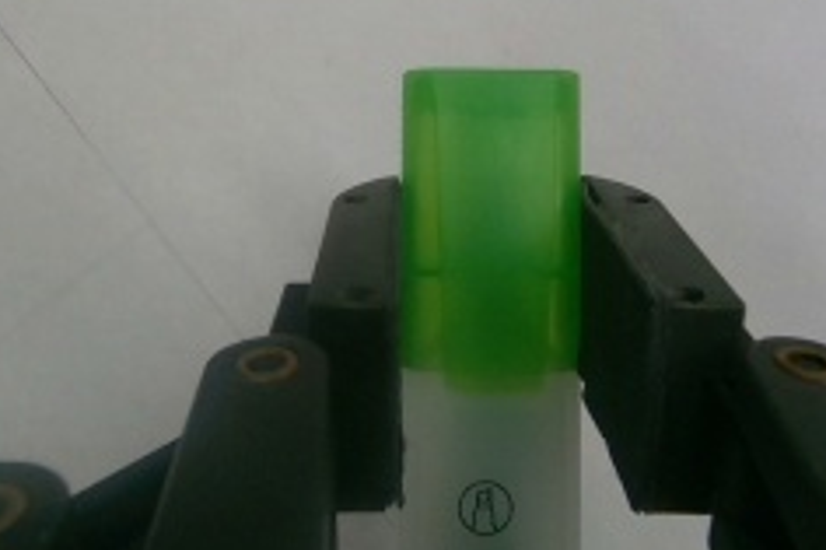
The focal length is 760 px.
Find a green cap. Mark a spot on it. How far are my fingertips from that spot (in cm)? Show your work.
Where the fingertips would meet: pixel (481, 257), depth ≈ 11.2 cm
Green cap: pixel (491, 190), depth ≈ 8.9 cm
Ahead = object depth − fingertip depth = 8.9 − 11.2 = -2.3 cm
Right of the fingertips ≈ -0.1 cm
Down from the fingertips ≈ -0.9 cm
Total distance = √(ahead² + right² + down²) = √((-2.3)² + (-0.1)² + (-0.9)²) = 2.5 cm
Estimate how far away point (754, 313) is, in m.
0.18
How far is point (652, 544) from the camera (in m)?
0.16
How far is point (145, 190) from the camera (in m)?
0.19
